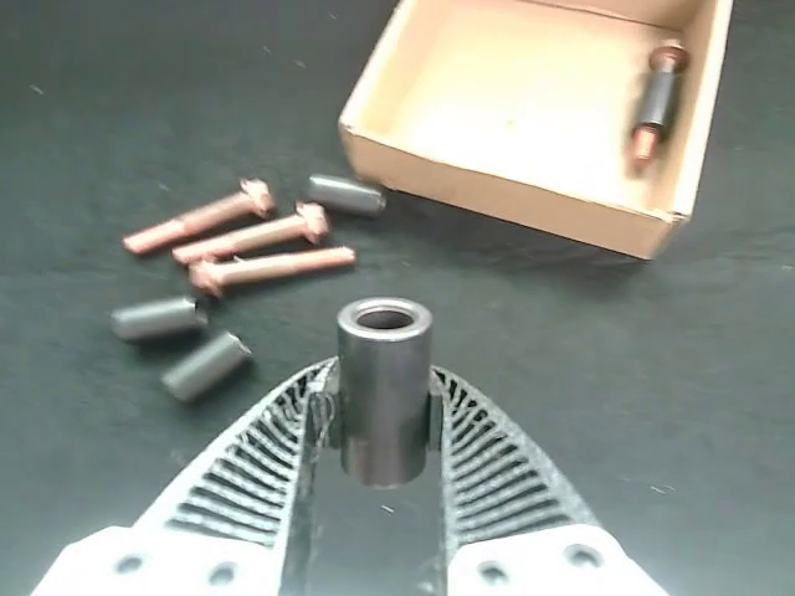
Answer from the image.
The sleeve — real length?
0.041 meters

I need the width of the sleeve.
0.019 meters

